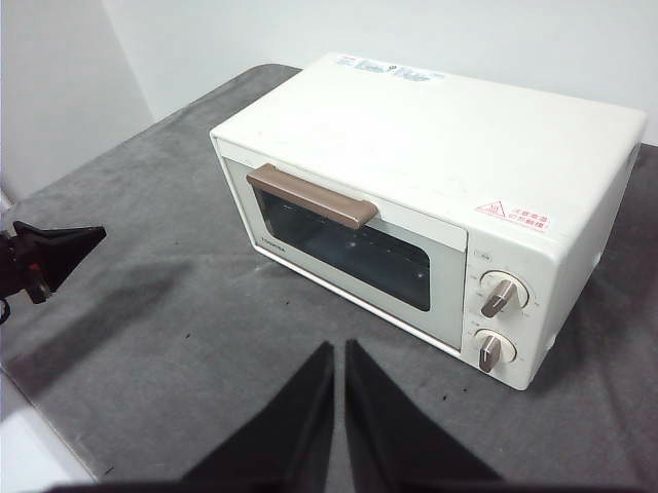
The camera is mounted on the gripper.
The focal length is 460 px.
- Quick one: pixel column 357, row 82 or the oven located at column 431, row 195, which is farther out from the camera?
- Pixel column 357, row 82
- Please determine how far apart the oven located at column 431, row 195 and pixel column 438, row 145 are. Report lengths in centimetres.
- Roughly 6.9 centimetres
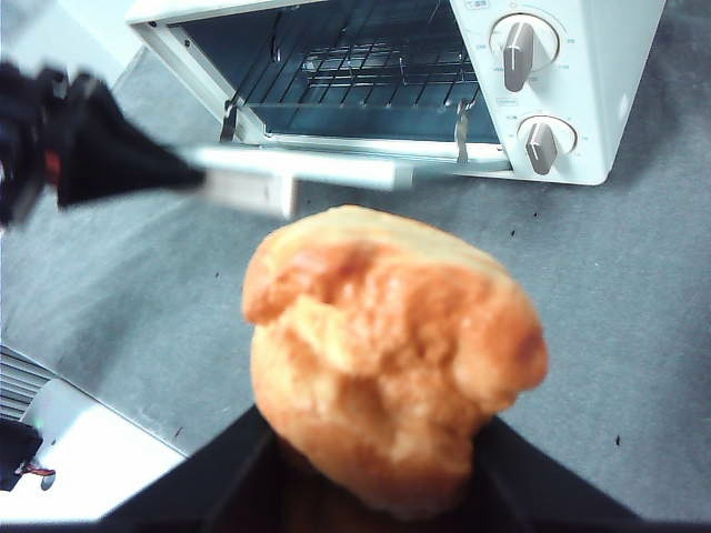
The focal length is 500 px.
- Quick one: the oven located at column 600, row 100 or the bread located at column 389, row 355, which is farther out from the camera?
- The oven
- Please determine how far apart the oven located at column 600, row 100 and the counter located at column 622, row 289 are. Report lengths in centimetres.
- Roughly 12.5 centimetres
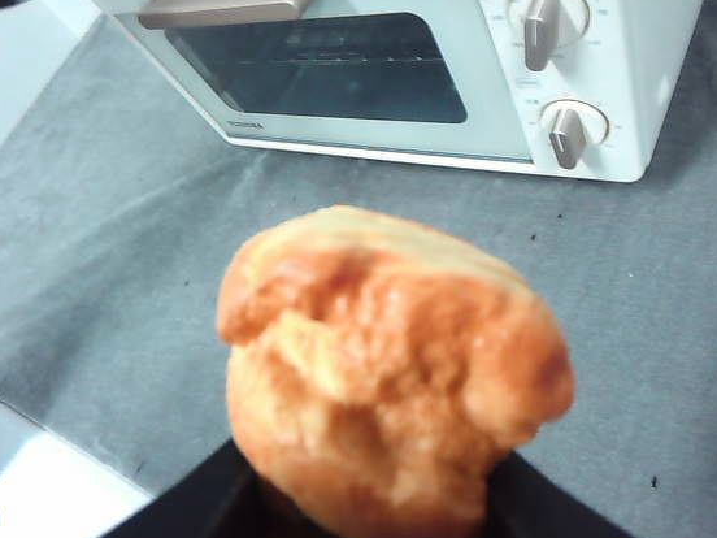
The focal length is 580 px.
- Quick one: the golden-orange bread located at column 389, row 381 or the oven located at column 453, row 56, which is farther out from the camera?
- The oven
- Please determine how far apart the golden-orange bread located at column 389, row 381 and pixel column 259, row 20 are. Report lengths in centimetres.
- Roughly 28.8 centimetres
